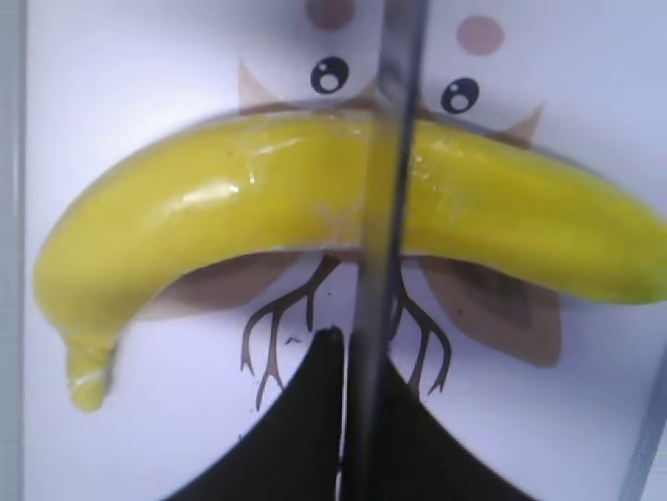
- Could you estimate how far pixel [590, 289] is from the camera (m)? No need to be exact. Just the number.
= 0.13
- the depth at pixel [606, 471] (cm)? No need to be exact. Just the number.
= 18
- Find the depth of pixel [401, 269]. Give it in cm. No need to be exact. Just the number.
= 16
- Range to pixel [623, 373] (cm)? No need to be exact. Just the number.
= 17
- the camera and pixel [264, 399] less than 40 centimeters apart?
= Yes
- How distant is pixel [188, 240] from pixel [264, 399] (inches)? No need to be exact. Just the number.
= 3
